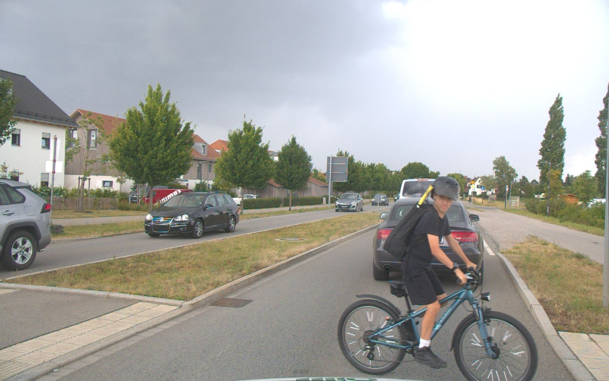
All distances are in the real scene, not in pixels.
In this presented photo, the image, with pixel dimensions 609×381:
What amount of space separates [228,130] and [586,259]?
3068cm

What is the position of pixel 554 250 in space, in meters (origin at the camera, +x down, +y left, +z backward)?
(1.65, -6.72, -14.03)

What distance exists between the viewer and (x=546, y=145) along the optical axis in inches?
2851

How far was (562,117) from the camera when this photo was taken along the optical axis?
71.7m

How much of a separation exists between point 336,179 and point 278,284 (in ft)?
172

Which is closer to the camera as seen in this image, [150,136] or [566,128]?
[150,136]

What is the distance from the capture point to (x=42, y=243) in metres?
9.96

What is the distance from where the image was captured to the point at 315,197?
261 ft

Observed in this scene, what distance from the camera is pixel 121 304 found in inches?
263

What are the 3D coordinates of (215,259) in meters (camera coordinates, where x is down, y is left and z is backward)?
(1.42, 1.94, -10.56)

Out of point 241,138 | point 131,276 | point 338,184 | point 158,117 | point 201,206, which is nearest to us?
point 131,276

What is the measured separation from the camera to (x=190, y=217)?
16116 millimetres

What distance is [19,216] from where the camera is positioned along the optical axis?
30.7 feet

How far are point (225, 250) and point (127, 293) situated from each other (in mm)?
5060

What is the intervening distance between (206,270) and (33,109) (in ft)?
116

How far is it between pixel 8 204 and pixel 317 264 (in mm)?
6075

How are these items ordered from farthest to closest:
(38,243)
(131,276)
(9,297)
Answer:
1. (38,243)
2. (131,276)
3. (9,297)

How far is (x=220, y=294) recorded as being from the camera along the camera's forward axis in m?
7.45

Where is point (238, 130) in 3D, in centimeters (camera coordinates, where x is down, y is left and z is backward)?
(-411, 542, -3925)

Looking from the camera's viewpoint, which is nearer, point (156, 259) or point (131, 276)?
point (131, 276)

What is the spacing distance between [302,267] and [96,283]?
3.96 metres

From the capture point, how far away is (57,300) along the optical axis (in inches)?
268

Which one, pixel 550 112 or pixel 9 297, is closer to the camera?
pixel 9 297
